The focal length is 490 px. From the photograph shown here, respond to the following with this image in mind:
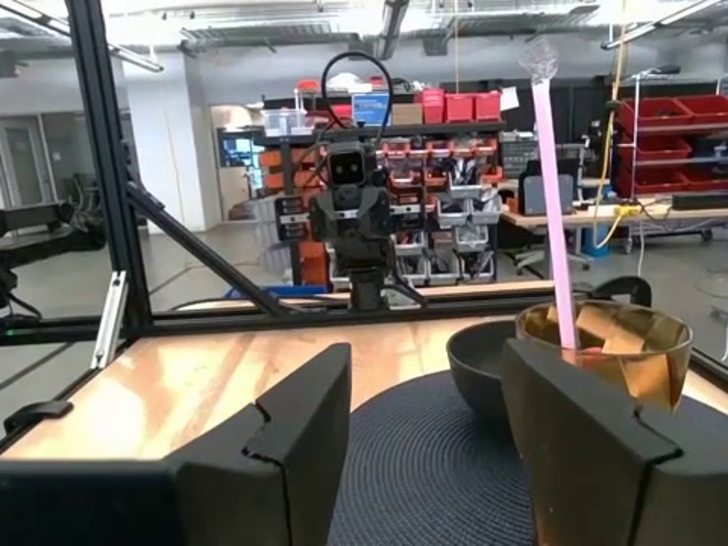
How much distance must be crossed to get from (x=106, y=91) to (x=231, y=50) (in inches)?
205.57

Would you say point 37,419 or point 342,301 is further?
point 342,301

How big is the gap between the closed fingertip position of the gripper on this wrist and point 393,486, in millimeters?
314

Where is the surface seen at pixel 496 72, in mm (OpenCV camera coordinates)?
(1388, -2096, 5067)

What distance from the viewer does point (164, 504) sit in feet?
0.116

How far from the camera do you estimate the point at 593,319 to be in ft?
0.992

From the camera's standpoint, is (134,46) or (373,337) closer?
(373,337)

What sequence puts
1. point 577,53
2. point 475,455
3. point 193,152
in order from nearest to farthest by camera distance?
point 475,455
point 577,53
point 193,152

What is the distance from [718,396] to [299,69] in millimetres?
5465

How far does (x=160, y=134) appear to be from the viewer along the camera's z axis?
5.429 meters

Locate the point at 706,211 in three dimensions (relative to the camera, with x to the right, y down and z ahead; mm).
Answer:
(1594, -286, 2225)

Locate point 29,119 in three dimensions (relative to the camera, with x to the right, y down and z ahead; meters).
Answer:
(-3.502, -1.614, 5.186)

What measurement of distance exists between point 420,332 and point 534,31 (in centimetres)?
523.1

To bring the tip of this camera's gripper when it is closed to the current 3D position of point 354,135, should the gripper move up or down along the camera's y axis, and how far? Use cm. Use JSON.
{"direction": "up", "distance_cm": 19.8}

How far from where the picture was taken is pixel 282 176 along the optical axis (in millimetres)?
2797

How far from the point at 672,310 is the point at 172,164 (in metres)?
4.980

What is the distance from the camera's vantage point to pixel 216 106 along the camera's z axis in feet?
17.842

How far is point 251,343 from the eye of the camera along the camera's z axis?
707 millimetres

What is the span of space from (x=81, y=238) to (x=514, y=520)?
0.759 m

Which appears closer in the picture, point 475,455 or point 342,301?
point 475,455

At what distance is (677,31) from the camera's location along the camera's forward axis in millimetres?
4866

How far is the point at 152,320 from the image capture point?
774 millimetres

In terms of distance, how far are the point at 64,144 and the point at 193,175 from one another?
1337 millimetres

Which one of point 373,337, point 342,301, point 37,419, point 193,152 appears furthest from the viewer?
point 193,152

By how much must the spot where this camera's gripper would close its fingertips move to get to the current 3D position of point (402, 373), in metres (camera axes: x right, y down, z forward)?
(0.033, 0.101, 0.474)

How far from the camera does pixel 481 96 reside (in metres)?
2.246

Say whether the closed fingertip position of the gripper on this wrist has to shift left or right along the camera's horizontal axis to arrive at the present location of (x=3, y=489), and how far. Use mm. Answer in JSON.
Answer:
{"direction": "left", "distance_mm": 39}
